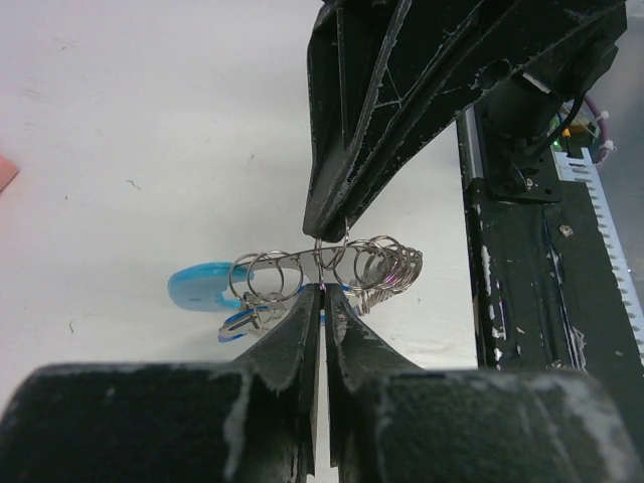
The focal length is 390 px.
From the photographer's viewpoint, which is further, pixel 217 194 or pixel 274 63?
pixel 274 63

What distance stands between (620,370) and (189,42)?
0.541 meters

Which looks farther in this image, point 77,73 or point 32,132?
point 77,73

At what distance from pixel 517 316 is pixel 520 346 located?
25 millimetres

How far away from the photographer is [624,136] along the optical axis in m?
0.425

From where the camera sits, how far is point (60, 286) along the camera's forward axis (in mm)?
304

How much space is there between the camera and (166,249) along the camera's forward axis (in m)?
0.325

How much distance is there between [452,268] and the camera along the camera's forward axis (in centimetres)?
33.3

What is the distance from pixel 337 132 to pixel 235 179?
24.1 centimetres

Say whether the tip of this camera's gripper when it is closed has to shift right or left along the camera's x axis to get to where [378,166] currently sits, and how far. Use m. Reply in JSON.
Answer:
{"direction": "right", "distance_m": 0.019}

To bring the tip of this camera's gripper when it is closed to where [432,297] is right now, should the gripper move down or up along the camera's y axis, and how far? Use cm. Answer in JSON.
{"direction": "down", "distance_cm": 2.7}

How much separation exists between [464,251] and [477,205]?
0.169ft

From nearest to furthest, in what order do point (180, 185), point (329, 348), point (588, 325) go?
point (329, 348) < point (588, 325) < point (180, 185)

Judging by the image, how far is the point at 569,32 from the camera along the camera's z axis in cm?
10.0

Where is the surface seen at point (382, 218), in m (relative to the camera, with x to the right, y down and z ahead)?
(0.049, -0.020, 0.354)

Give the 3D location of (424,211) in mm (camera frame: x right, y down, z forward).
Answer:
(88, -26, 361)

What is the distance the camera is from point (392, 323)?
0.304 m

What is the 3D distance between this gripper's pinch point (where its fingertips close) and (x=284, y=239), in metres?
0.191

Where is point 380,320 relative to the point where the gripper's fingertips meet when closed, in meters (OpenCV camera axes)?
(0.043, 0.043, 0.156)

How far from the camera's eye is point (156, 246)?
327 mm

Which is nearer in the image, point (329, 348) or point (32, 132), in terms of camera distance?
point (329, 348)

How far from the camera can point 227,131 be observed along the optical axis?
1.303 feet

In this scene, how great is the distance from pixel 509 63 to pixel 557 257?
0.927 feet

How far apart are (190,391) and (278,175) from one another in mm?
349

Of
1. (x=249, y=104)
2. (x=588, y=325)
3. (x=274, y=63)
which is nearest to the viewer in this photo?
(x=588, y=325)

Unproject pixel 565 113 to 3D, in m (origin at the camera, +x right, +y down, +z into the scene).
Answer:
(0.243, -0.131, 0.400)

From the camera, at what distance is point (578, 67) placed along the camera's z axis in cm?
30.4
